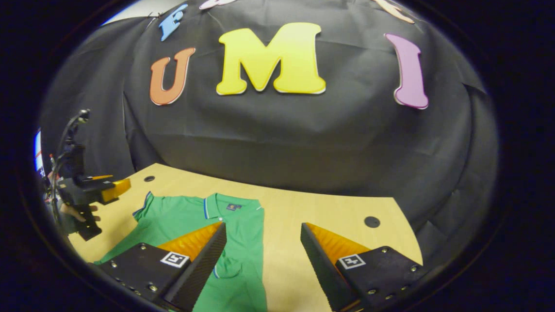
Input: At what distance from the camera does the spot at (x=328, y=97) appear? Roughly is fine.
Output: 39cm
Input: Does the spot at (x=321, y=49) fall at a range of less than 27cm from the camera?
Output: no
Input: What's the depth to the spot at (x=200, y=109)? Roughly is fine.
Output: 50cm
